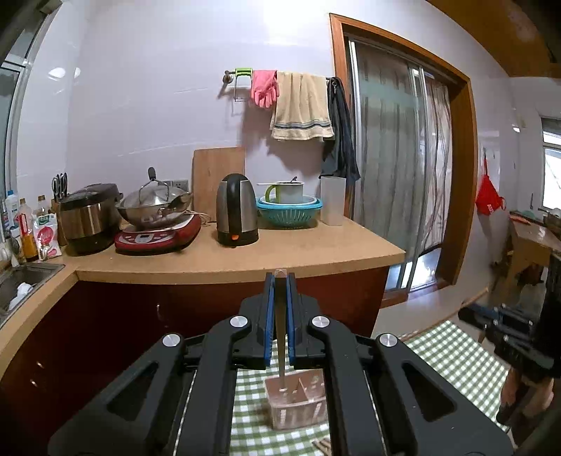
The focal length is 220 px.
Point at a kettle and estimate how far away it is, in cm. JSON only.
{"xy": [236, 209], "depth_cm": 66.6}
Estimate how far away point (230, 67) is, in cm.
87.0
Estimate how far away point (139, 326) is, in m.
0.561
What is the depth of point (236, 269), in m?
0.555
